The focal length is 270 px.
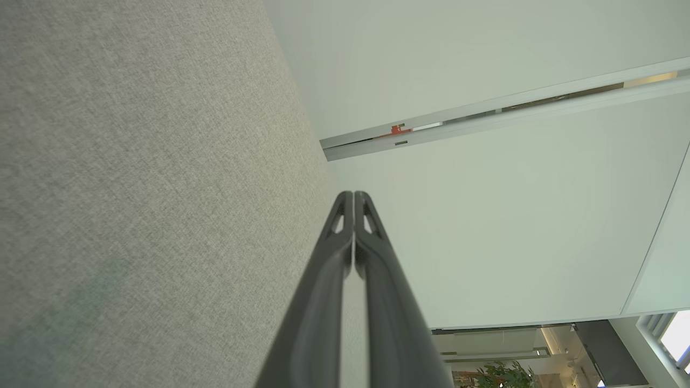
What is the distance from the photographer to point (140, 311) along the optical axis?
0.441 ft

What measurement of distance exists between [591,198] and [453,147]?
1.502 ft

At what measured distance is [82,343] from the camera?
11.0 cm

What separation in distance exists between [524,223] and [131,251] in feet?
3.227

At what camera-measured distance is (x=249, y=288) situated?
20.9cm

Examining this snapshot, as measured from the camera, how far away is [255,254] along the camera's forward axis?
221 millimetres

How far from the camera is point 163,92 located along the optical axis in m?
0.166

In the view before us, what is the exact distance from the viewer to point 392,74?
2.106 ft

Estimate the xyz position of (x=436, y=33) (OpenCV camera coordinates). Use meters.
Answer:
(0.207, -0.338, 0.582)

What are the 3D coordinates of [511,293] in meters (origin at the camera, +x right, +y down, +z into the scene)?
(0.655, 0.428, 1.008)

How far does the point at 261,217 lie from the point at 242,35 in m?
0.187

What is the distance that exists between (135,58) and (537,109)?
0.794 m

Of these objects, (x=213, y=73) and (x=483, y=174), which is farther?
(x=483, y=174)

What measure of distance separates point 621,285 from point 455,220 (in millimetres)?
725

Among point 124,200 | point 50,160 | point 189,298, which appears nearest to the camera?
point 50,160

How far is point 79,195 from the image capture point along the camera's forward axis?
11.7 centimetres

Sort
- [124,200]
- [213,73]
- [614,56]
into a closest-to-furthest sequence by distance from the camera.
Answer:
[124,200] → [213,73] → [614,56]

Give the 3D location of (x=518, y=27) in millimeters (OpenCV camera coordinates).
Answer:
(376, -340, 552)

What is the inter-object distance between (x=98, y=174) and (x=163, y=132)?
0.046m

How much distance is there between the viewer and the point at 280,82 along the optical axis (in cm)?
33.0

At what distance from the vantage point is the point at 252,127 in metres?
0.250

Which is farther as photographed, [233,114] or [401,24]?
[401,24]

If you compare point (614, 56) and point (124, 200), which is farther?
point (614, 56)
